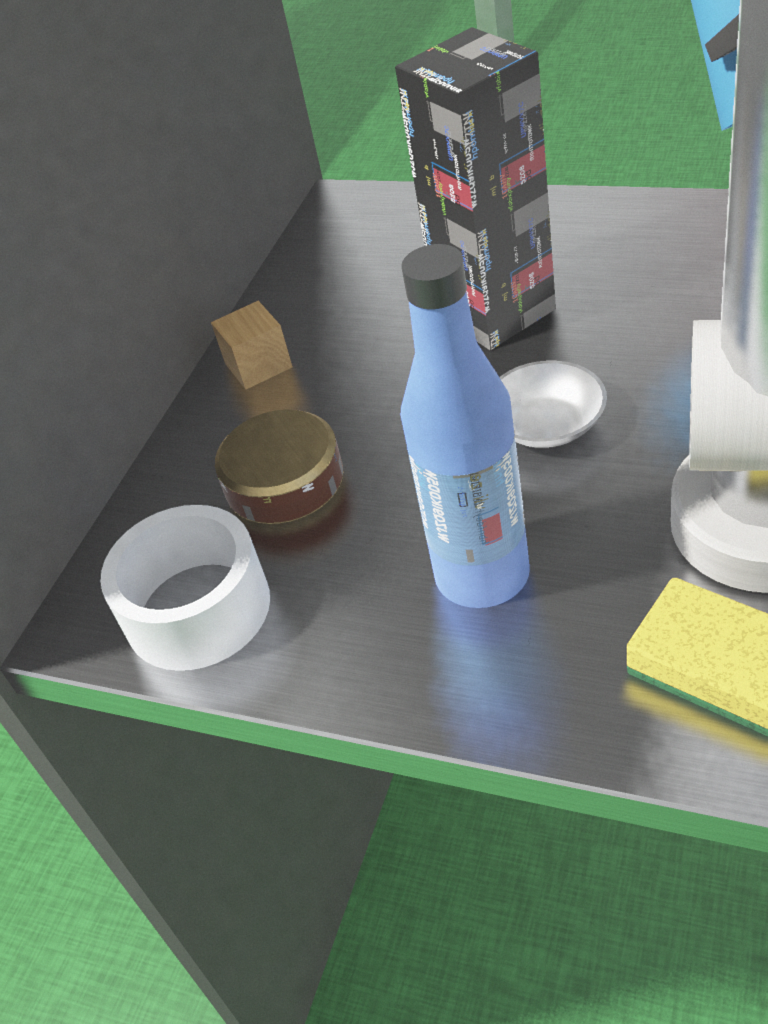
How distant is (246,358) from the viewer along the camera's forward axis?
2.799 ft

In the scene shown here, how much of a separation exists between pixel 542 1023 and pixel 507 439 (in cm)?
93.0

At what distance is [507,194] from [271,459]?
24.6 cm

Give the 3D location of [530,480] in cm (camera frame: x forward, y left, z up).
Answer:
(75.2, -9.8, 2.1)

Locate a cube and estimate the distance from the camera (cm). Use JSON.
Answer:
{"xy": [252, 344], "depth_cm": 84.8}

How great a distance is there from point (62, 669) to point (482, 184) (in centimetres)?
42.2

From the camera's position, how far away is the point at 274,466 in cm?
75.1

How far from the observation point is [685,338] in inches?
32.47

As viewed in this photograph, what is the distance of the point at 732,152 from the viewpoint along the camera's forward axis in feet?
1.676

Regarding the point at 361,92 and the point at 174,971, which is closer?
the point at 174,971

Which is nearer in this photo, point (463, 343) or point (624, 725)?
point (463, 343)

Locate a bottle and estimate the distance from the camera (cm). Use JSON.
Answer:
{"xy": [461, 440], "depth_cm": 58.5}

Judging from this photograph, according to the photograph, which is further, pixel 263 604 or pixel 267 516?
pixel 267 516

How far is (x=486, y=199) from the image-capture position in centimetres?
76.7

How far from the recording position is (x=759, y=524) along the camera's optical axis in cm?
64.5

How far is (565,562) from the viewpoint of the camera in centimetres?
69.8

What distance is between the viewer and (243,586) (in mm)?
673

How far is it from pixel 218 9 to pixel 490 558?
1.663 ft

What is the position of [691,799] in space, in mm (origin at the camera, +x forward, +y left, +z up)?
(576, -158, -148)
